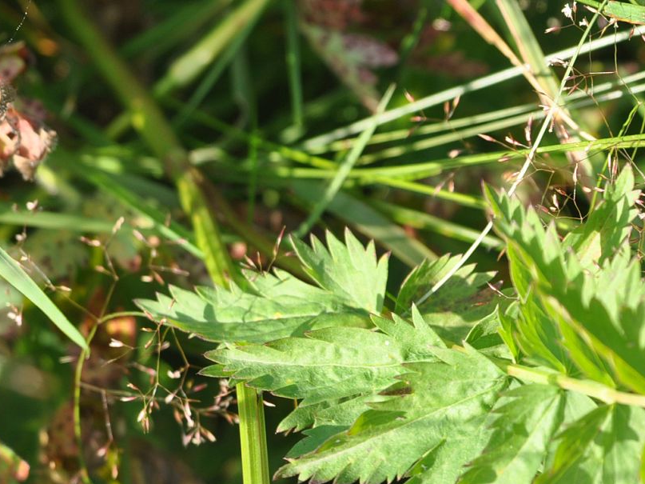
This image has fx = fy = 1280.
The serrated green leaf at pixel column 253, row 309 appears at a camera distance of 11.1 inches.
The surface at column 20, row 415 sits 14.0 inches from the camera.
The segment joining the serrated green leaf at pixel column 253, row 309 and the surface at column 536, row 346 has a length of 2.7 inches.
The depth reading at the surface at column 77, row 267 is 13.3 inches.
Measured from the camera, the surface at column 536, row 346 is 10.0 inches away.
